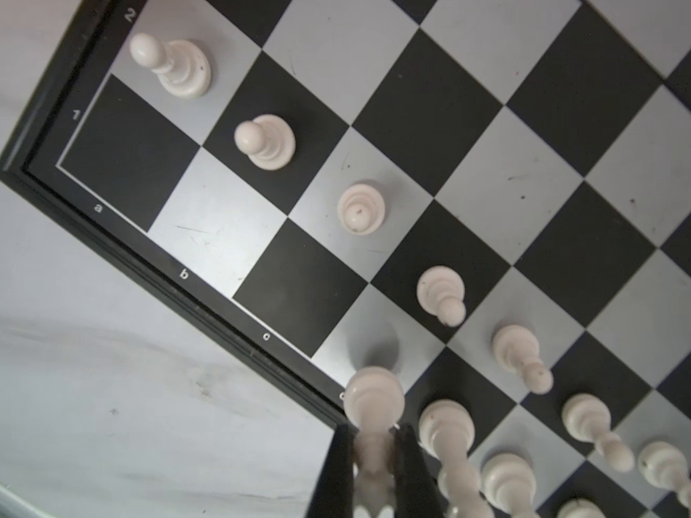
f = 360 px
**Question:** Give the depth of the white pawns @ column 172, row 66 relative to the camera. Use cm. Leave out the unit.
**Answer:** 10.3

**Question:** Tell me the distance between the camera and the white queen @ column 373, row 398. Use cm. Leave out the unit.
**Answer:** 10.3

**Question:** ok so the surface at column 325, row 281 and the surface at column 192, row 434, which one is further away from the camera in this shot
**Answer:** surface at column 192, row 434

**Question:** Judging from the image, how far is the white queen @ column 373, row 398 from the white pawns @ column 172, row 66? Use cm. Leave out the unit.
**Answer:** 10.6

